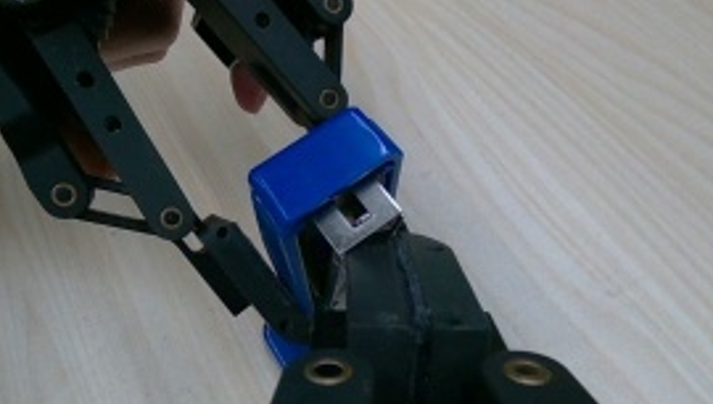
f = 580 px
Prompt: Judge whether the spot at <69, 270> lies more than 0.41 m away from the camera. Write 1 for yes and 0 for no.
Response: 0

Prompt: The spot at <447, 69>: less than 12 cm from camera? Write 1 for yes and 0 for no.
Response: 0

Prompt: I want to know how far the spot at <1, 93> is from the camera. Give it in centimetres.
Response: 11

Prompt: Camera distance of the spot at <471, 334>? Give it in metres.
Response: 0.08

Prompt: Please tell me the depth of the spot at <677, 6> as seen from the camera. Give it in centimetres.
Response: 30

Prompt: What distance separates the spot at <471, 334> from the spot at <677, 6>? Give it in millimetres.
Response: 292

